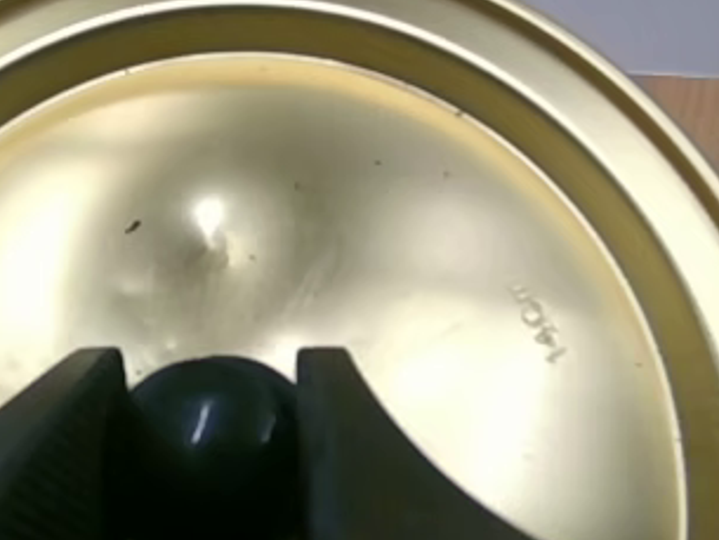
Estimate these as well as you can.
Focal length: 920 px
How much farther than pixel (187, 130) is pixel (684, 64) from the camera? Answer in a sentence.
I'd say 0.424 m.
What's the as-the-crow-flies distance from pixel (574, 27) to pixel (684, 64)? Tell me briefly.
0.072 m or so.
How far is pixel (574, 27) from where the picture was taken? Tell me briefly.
0.579 m.
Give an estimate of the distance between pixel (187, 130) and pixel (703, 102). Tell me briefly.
Roughly 0.485 m.
